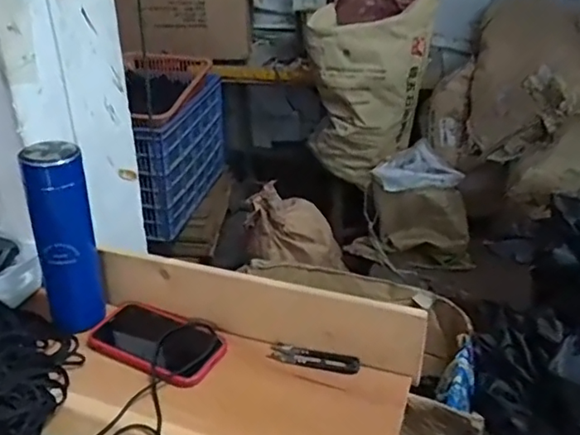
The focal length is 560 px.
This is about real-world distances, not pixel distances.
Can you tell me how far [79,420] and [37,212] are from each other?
0.223m

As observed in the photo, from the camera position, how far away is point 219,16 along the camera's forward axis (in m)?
2.087

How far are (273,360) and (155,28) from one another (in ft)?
5.567

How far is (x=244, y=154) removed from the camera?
2.649 metres

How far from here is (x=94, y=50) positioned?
749mm

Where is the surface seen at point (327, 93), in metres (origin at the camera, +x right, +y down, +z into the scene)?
(0.123, -0.404, 1.857)

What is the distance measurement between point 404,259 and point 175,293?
140.6cm

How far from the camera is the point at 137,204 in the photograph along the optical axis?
921 millimetres

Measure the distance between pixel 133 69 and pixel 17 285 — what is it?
55.29 inches

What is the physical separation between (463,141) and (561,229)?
2.649 feet

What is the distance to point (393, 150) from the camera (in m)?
1.868

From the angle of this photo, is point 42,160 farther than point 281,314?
No

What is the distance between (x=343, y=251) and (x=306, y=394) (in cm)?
145.1

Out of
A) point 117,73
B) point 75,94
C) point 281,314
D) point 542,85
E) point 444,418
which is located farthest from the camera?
point 542,85

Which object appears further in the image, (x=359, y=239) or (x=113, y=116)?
(x=359, y=239)

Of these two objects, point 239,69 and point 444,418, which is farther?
point 239,69

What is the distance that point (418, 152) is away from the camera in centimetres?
196.4

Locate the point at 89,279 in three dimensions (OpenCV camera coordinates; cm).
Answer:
(-23.6, 7.3, 66.1)

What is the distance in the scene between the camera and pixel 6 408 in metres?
0.526

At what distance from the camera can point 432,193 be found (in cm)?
182.6

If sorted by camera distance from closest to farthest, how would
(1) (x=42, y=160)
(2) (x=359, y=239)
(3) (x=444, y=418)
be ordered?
(1) (x=42, y=160)
(3) (x=444, y=418)
(2) (x=359, y=239)

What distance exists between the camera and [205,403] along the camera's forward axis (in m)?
0.578

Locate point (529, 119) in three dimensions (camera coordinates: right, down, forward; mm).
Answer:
(714, -292, 1702)
